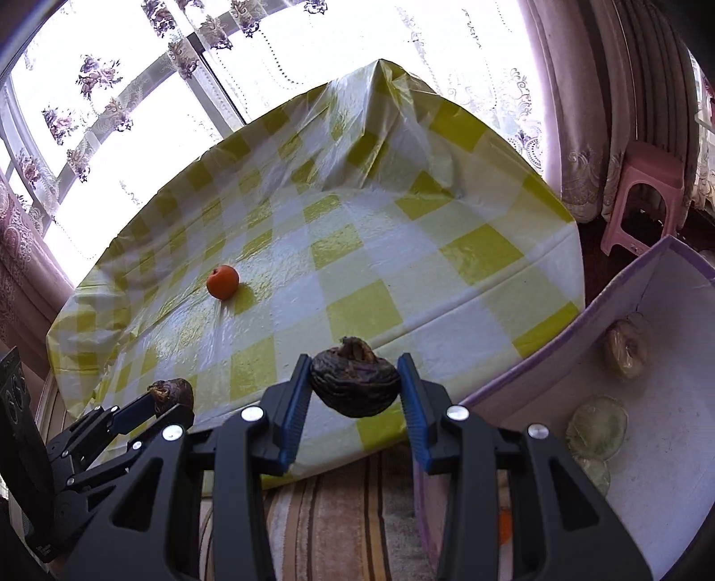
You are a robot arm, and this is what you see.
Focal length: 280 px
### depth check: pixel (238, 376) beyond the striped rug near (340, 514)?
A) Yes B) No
A

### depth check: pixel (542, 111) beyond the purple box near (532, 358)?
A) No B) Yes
B

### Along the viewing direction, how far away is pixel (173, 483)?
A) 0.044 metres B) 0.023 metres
A

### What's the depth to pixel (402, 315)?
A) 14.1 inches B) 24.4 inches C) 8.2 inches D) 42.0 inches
C

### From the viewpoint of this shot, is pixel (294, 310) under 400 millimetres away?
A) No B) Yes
B

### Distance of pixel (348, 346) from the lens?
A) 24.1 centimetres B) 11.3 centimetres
B

